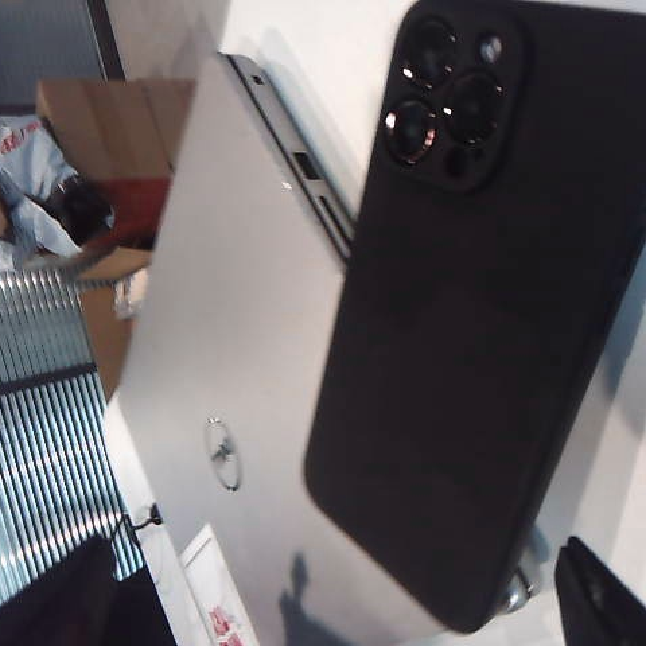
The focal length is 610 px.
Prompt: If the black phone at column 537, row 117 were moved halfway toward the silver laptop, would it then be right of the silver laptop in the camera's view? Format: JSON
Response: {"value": "yes"}

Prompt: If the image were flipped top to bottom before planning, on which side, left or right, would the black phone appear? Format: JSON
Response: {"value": "right"}

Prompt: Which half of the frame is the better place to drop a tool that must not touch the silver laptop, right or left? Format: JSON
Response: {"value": "right"}

